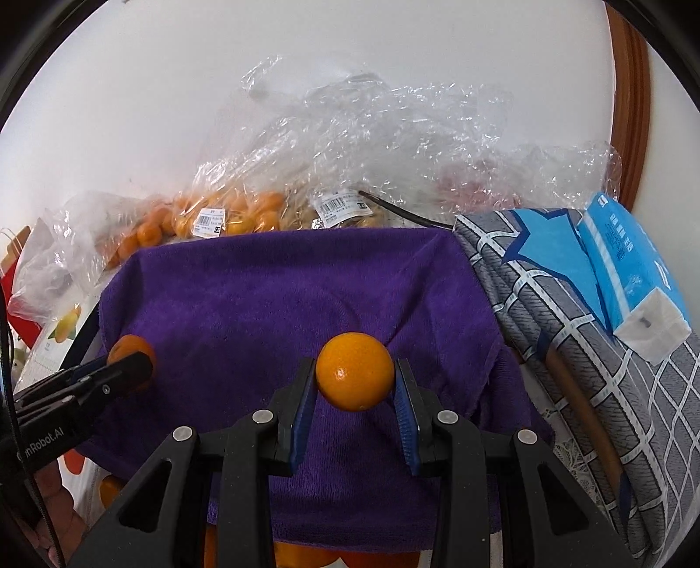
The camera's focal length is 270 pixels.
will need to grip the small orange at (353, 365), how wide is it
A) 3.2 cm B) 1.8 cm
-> A
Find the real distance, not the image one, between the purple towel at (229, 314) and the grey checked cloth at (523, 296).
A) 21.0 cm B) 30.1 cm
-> A
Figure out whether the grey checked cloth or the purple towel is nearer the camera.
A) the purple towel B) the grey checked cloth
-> B
